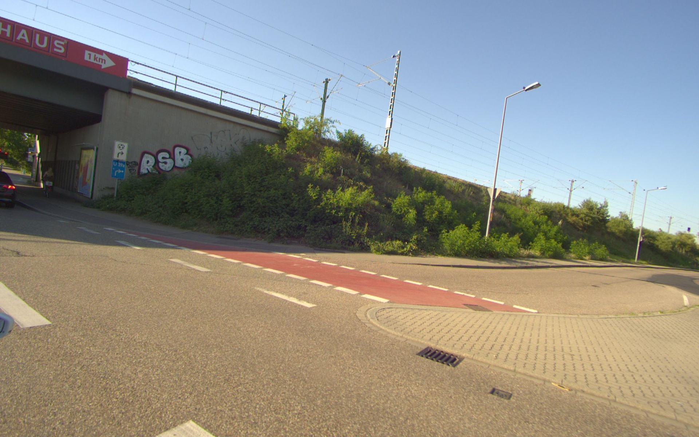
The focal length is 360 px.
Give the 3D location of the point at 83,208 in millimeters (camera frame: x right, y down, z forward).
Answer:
(-12830, -897, 17263)

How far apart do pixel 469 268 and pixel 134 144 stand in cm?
1851

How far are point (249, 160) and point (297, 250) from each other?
352 inches

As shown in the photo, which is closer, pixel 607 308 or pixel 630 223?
pixel 607 308

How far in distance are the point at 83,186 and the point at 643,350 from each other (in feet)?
83.9

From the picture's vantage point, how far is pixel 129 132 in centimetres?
1957

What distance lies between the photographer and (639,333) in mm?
7434

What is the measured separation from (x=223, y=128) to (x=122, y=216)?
8.84 meters

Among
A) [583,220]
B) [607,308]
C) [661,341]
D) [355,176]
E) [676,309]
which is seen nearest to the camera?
[661,341]

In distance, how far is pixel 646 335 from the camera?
289 inches

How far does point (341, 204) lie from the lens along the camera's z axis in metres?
16.8

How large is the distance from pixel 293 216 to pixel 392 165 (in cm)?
1203

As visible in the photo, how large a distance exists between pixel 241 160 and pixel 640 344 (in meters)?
19.3

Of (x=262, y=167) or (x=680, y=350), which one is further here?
(x=262, y=167)

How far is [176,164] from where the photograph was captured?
21190 mm

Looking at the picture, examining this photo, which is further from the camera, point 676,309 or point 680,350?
point 676,309

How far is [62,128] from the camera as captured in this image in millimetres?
29771

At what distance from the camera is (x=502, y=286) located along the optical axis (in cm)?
1128

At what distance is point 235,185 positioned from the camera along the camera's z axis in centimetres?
1709

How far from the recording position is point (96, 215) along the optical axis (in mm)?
15511

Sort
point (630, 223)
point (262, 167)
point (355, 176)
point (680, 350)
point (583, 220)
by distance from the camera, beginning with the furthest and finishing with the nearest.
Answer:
point (630, 223)
point (583, 220)
point (355, 176)
point (262, 167)
point (680, 350)

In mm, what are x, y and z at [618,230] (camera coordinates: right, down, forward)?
(40808, 371, 54743)

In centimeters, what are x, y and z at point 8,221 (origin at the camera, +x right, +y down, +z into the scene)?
(-1044, -19, 1093)
